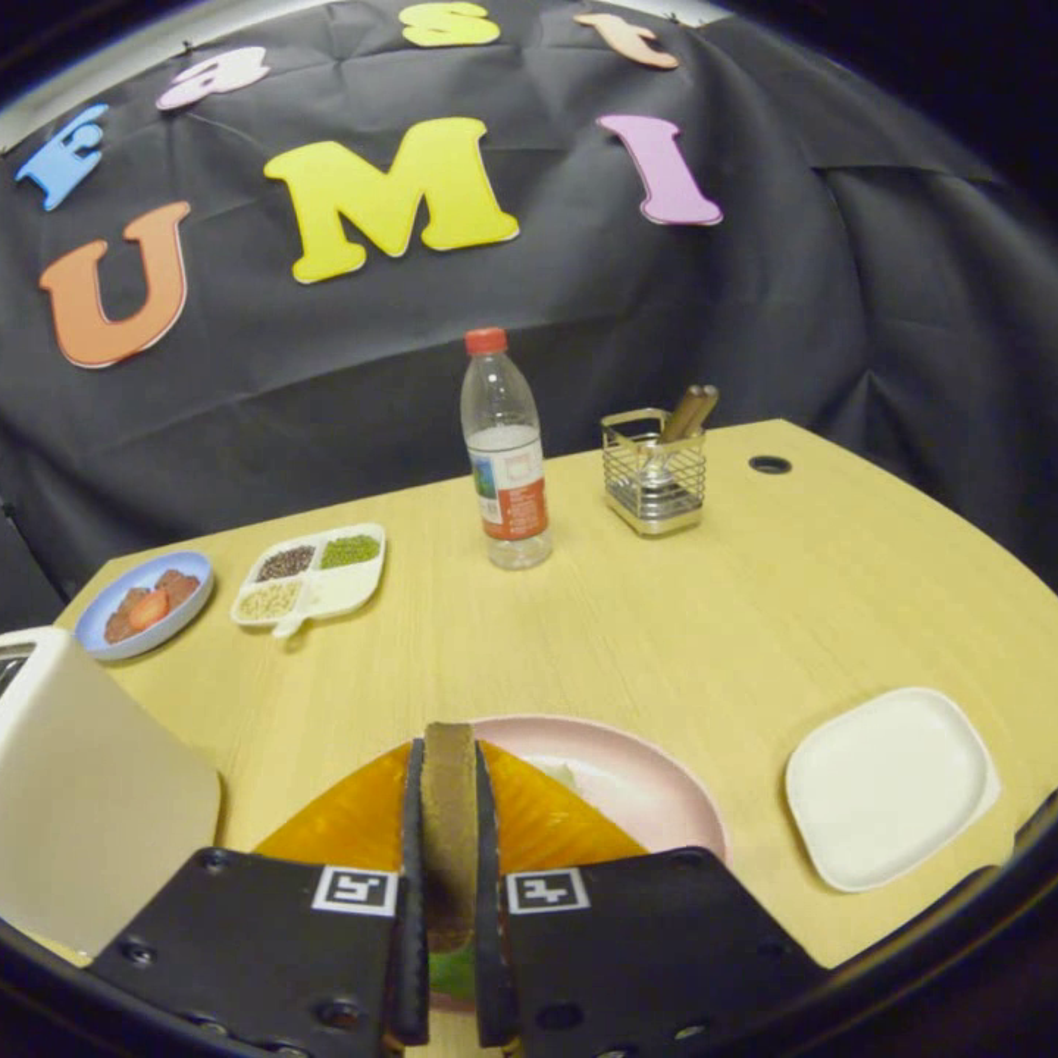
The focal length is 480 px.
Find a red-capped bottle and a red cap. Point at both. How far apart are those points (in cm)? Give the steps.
Red-capped bottle: pixel (500, 406), depth ~ 35.9 cm
Red cap: pixel (487, 340), depth ~ 33.7 cm
Gap in the image plane ~ 5.8 cm
Depth gap = 35.9 - 33.7 = 2.2 cm
Total distance = sqrt(gap in the image plane**2 + depth gap**2) = sqrt(5.8**2 + 2.2**2) = 6.2 cm
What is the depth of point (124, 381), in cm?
59.4
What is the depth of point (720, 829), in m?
0.156
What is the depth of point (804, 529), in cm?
39.8
